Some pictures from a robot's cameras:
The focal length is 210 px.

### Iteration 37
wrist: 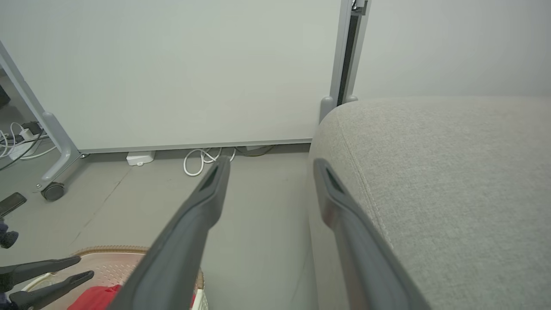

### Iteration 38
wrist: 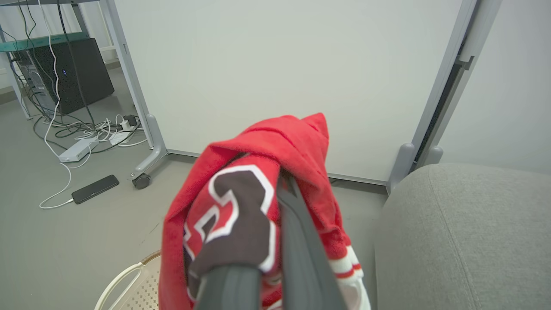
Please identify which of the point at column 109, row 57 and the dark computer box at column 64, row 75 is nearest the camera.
The dark computer box at column 64, row 75
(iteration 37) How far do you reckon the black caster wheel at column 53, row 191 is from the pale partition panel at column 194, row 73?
24.5 inches
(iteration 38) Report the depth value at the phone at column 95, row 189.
32.4 inches
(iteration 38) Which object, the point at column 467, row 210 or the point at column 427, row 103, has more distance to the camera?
The point at column 427, row 103
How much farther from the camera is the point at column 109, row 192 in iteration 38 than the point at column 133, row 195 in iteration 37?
5.0 inches
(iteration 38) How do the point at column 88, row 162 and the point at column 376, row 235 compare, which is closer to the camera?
The point at column 376, row 235
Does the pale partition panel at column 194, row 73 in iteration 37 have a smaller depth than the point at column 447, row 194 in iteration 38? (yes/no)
No
